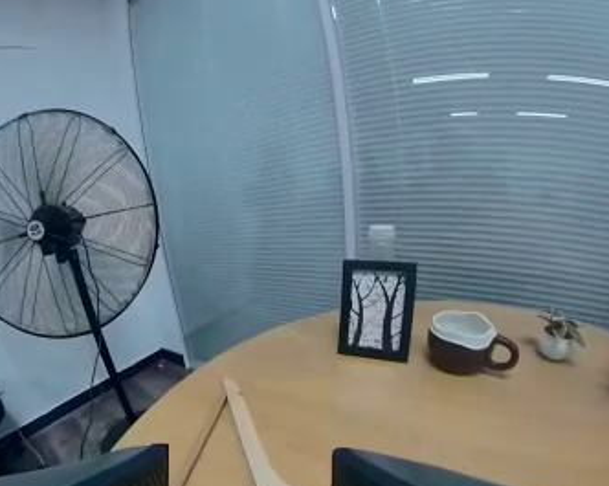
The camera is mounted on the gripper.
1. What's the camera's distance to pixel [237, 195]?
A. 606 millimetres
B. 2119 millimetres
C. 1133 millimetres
C.
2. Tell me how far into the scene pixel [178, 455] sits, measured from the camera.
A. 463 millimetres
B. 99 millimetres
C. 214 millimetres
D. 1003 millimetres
C.
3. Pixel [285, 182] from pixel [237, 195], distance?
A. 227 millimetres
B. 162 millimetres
A.
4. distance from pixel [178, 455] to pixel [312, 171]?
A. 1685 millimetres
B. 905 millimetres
B.
